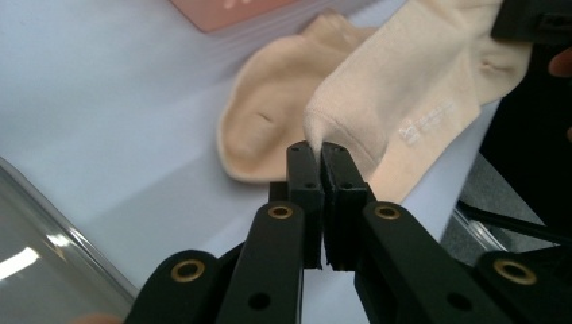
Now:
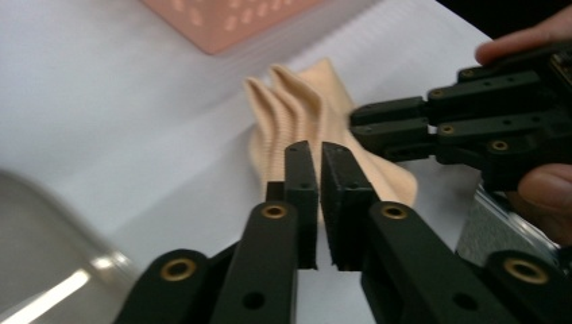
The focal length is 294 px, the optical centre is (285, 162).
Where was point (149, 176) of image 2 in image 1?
[123, 152]
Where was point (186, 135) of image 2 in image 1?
[170, 113]
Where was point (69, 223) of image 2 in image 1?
[25, 194]
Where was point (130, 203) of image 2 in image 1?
[98, 179]
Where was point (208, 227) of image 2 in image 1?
[182, 214]
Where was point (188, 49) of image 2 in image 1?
[182, 22]
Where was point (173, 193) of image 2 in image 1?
[148, 174]
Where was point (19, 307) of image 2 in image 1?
out of view
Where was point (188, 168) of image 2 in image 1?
[167, 148]
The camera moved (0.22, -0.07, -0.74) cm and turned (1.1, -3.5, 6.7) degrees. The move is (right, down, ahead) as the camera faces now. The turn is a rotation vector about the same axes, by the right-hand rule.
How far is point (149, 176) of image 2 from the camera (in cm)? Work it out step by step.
In image 1: (123, 152)
Lens distortion: small
Corrected for the turn = (123, 152) rotated by (-1.1, 3.5, -6.7) degrees = (146, 175)
Shift in x = 146 - 149 = -3 px, too small to triangulate
Depth by eye ≈ 13.7 cm
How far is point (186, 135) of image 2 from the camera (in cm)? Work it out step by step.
In image 1: (170, 113)
Lens distortion: small
Corrected for the turn = (170, 113) rotated by (-1.1, 3.5, -6.7) degrees = (186, 132)
Shift in y = 132 - 135 = -3 px, too small to triangulate
Depth by eye ≈ 15.5 cm
